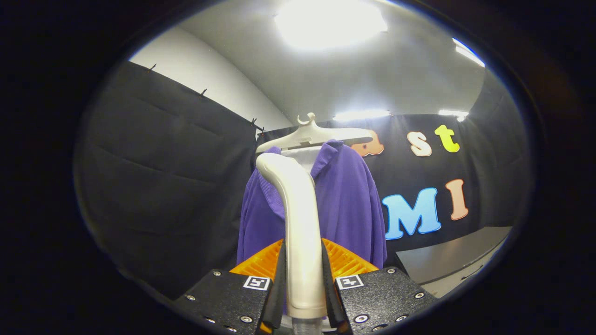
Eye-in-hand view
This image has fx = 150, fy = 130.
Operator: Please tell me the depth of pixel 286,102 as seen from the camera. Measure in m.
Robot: Roughly 2.717m.
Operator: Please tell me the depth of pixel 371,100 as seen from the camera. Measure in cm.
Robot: The camera is 243.8cm from pixel 371,100.
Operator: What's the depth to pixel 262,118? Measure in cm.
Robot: Pixel 262,118 sits about 231.6cm away.
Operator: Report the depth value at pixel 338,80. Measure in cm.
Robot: 203.5cm from the camera.
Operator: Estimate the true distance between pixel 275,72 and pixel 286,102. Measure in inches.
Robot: Around 35.0in.
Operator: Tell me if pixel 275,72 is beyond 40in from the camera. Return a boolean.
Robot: True
